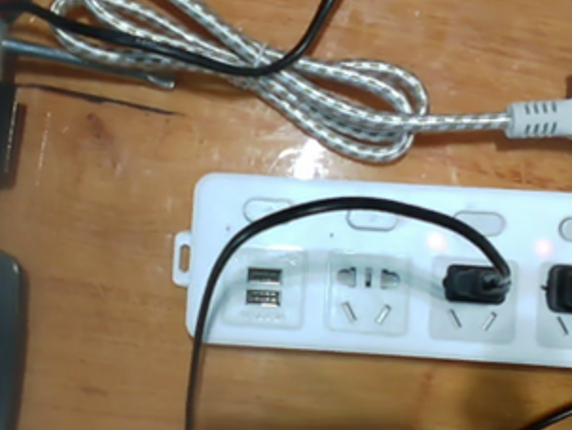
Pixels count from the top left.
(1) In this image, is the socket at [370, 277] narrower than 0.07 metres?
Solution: yep
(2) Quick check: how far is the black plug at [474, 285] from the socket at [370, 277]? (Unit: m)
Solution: 0.043
